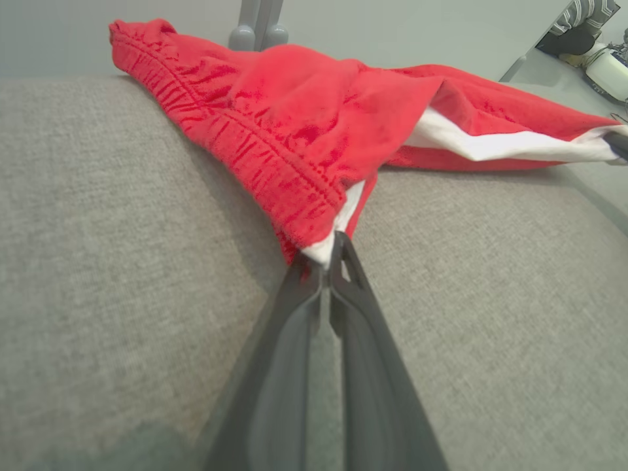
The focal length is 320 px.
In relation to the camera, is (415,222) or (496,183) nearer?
(415,222)

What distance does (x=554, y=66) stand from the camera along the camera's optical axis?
70.89 inches

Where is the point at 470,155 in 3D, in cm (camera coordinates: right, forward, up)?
(8.1, 16.0, 4.1)

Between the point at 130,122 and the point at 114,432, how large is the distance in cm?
9.3

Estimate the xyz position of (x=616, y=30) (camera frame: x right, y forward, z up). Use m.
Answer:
(2.134, 2.022, 1.445)

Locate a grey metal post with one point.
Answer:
[256, 27]

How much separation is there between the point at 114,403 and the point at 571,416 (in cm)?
13.7

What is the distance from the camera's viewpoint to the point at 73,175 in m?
0.088

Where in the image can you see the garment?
(289, 111)

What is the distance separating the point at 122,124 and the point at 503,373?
15.2 centimetres

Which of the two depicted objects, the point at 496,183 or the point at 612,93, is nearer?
the point at 496,183

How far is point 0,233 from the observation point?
0.241 ft

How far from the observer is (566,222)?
0.182 metres

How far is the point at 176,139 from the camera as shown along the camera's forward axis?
0.109 metres

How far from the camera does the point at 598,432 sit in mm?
105

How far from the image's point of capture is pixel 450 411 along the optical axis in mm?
90

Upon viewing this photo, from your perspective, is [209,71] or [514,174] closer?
[209,71]

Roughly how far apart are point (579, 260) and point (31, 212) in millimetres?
233

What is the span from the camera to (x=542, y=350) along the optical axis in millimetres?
116
